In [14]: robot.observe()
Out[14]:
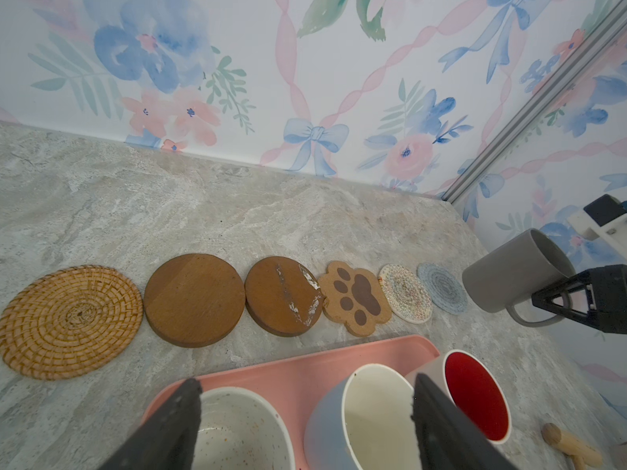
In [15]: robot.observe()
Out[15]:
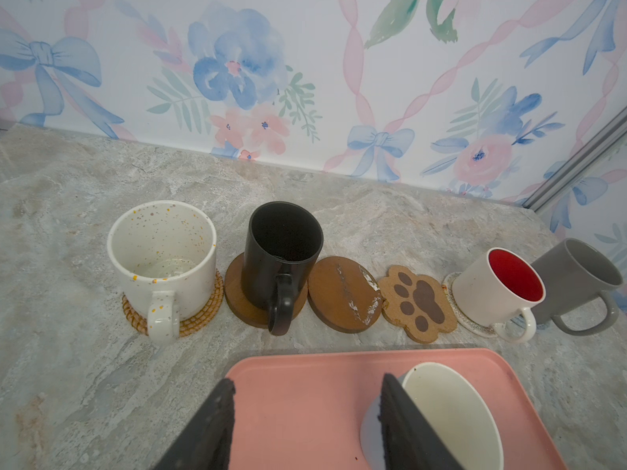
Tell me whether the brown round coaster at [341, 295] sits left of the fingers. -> No.
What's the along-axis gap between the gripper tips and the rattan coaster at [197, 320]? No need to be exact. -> 16 cm.
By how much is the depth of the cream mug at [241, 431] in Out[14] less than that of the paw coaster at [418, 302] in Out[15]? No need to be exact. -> 18 cm.
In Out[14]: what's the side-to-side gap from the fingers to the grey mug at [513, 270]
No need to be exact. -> Right 30 cm.
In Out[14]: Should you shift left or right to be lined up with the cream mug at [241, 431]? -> Left.
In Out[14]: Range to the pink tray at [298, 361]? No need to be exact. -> 30 cm.
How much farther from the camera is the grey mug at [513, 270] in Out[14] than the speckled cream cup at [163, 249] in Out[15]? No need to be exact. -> 7 cm.
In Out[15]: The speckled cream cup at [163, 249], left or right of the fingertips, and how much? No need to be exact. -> Left 16 cm.
